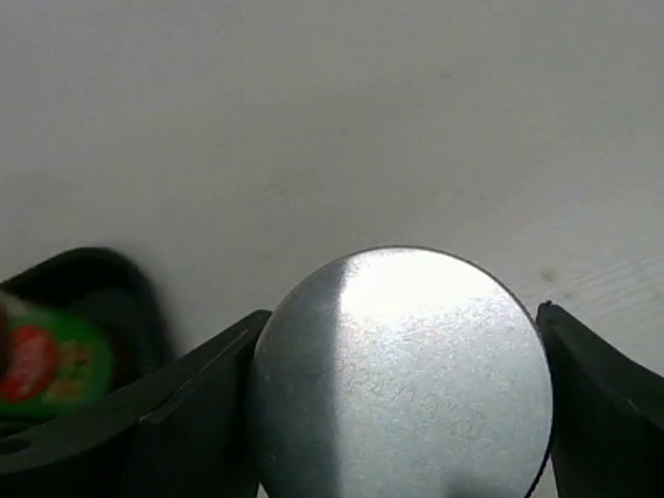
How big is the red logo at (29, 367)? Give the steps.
Real size ≈ 2.9 cm
Opposite edges: (20, 402), (41, 327)
Size in the image = √((41 − 20)² + (402 − 327)²) = 78 px
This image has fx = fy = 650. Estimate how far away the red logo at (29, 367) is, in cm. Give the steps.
Depth = focal length × real size / size in the image = 650 × 2.9 / 78 = 24.2 cm
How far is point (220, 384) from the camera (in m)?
0.107
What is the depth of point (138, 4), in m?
0.386
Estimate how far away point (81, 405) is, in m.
0.279
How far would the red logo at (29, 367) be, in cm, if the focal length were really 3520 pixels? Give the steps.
Depth = focal length × real size / size in the image = 3520 × 2.9 / 78 = 130.9 cm
